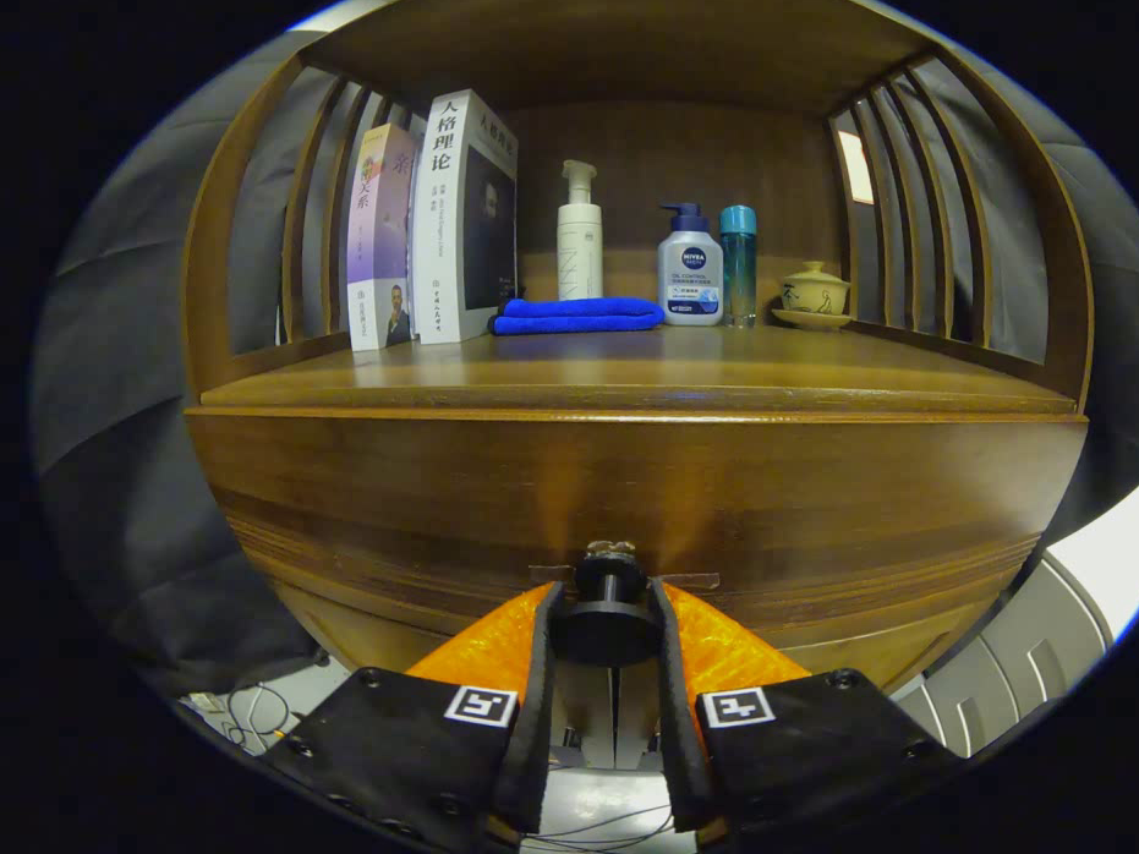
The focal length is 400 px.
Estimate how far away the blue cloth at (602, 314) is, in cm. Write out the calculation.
True span ~ 13.5 cm
Endpoints: (494, 317), (663, 313)
Span in the image = sqrt((663 - 494)**2 + (317 - 313)**2) = 169 px
Distance from the camera = focal length * true span / span in the image = 400 * 13.5 / 169 = 32.0 cm
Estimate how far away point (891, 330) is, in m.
0.32
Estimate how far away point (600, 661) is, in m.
0.11
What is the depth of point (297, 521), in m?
0.16
